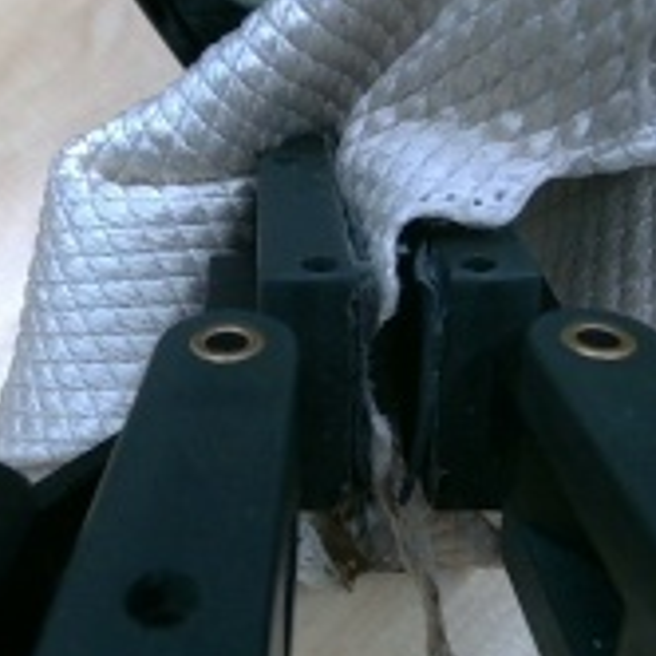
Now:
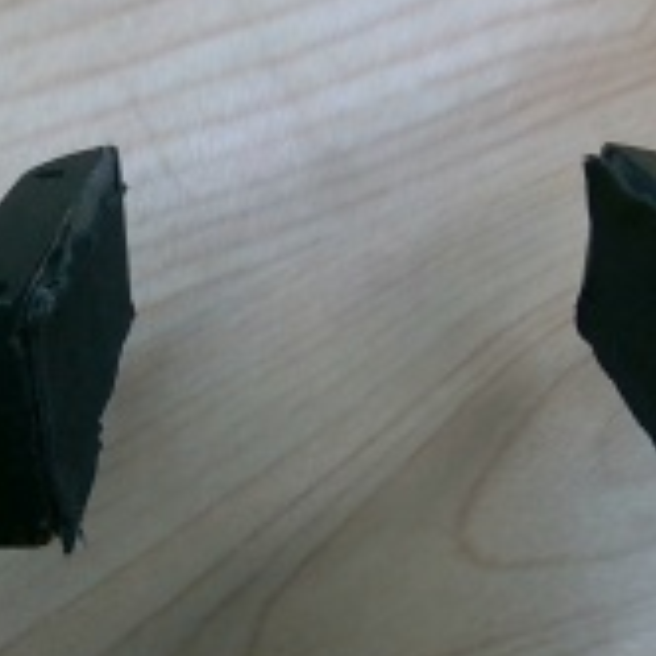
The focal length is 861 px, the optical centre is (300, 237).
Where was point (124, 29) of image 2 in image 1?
out of view
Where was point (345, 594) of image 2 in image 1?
out of view
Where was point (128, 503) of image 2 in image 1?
out of view
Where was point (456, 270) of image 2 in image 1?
out of view
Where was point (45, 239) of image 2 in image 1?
on the gripper
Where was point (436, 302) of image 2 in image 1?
out of view
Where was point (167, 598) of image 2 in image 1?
out of view
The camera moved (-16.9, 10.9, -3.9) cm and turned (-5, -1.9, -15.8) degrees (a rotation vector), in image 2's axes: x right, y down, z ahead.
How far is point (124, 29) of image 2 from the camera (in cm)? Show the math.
Match in image 1: out of view, so can't triangulate
Estimated depth ~ 13.1 cm
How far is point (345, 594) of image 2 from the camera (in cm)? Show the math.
Match in image 1: out of view, so can't triangulate
Estimated depth ~ 10.2 cm
